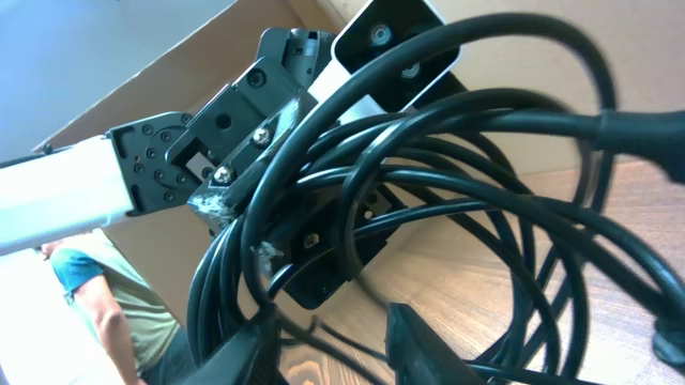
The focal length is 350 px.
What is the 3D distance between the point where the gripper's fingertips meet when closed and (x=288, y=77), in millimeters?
98

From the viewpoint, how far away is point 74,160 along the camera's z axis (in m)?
0.215

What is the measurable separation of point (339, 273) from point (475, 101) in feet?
0.313

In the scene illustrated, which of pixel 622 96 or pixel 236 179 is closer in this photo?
pixel 236 179

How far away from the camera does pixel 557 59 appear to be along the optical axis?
0.506 metres

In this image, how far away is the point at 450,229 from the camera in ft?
2.530

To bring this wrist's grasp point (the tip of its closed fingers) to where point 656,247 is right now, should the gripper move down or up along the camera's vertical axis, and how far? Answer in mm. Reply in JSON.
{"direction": "down", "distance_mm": 25}

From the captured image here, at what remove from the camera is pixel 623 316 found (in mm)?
328

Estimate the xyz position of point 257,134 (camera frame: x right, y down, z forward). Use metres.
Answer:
(-0.031, -0.021, 0.130)

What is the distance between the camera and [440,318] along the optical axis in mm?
524

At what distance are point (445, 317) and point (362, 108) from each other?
0.456 metres

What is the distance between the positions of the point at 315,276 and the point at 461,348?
1.213ft

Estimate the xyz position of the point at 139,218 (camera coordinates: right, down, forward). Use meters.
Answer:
(-0.458, 0.062, 0.792)

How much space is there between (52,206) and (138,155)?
66 mm

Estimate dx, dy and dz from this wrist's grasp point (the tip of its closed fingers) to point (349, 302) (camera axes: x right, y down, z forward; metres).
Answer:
(0.024, 0.223, 0.714)

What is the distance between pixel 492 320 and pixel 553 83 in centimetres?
37.4

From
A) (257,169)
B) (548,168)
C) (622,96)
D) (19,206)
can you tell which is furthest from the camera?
(548,168)

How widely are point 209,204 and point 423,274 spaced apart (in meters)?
0.619

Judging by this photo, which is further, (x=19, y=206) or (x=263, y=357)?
(x=19, y=206)

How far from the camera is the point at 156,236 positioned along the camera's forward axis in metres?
0.799

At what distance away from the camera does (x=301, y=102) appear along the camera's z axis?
12.9 centimetres

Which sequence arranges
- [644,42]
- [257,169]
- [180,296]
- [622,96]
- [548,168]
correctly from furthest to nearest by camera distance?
[180,296] → [548,168] → [622,96] → [644,42] → [257,169]

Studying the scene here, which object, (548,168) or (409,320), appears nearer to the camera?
(409,320)

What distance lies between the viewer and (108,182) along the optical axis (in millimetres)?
216

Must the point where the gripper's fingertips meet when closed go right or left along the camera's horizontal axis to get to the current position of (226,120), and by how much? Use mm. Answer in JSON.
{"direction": "left", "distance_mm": 49}

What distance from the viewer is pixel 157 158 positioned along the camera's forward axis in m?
0.210

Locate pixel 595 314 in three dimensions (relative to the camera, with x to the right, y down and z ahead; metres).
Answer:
(0.261, 0.126, 0.349)
